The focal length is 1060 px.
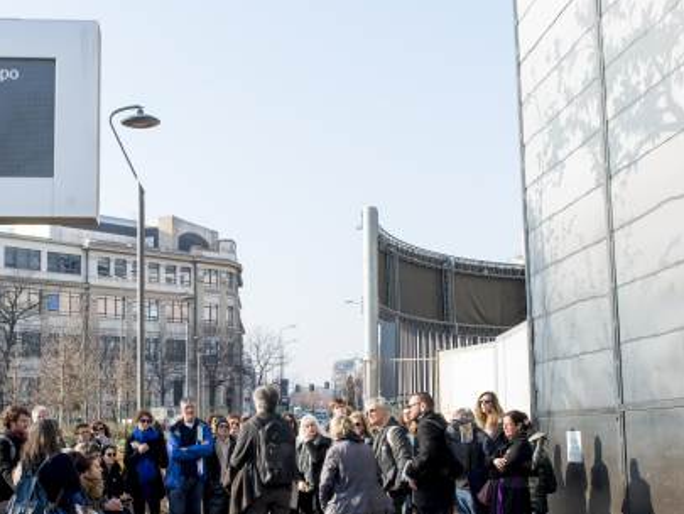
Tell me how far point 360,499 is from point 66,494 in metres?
2.52

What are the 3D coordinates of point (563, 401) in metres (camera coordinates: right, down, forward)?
(2.40, 1.58, 11.70)

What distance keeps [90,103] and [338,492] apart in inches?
154

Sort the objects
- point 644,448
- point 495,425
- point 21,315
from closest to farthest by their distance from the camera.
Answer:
point 644,448
point 495,425
point 21,315

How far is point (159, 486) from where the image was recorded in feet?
42.4

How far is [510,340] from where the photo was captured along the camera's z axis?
15757 mm

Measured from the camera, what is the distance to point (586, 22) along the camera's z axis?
11.1 m

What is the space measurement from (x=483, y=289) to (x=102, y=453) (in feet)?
50.5

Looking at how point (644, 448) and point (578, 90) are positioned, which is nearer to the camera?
point (644, 448)

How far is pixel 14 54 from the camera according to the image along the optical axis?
7381mm

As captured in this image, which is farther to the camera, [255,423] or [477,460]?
[477,460]

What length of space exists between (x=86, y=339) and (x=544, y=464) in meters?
49.5

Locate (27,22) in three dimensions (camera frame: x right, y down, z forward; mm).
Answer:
(-2216, -1648, 7449)

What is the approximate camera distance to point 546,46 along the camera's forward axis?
487 inches

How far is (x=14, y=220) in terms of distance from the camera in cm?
735

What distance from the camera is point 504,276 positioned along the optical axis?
2649 cm

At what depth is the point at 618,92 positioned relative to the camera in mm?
10216

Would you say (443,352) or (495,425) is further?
(443,352)

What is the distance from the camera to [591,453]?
10758mm

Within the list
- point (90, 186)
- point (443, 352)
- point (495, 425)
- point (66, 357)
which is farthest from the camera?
point (66, 357)

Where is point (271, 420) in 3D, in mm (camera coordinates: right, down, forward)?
(-646, 1481, 9563)

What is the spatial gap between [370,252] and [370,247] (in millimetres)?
97

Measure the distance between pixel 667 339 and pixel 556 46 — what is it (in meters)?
4.15
